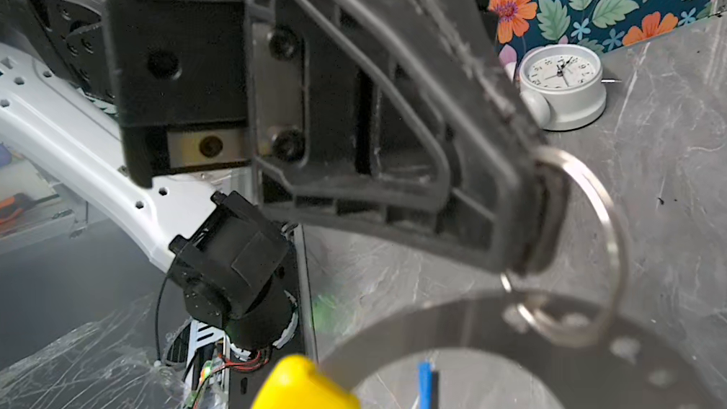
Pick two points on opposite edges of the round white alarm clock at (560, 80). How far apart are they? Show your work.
Physical span ≈ 11.6 cm
Endpoints: (553, 45), (570, 129)
Span in the image = √((570 - 553)² + (129 - 45)²) = 86 px
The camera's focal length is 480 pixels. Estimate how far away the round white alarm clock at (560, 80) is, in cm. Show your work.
Depth = focal length · physical span / span in the image = 480 · 11.6 / 86 = 64.7 cm
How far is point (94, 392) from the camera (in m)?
0.468
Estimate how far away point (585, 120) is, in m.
0.613
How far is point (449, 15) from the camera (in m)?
0.079
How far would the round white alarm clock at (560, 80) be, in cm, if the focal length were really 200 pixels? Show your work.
Depth = focal length · physical span / span in the image = 200 · 11.6 / 86 = 27.0 cm
